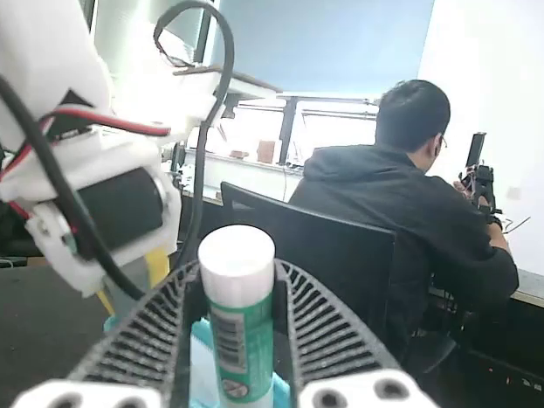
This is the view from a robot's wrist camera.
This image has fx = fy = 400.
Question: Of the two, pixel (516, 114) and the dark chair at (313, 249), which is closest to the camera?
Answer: The nearer one is the dark chair at (313, 249).

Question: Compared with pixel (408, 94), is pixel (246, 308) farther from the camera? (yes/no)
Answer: no

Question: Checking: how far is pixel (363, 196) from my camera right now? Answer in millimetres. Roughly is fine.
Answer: 857 millimetres.

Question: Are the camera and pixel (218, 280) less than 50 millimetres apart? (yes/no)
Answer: no

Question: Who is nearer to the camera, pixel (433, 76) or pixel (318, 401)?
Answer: Pixel (318, 401) is closer.

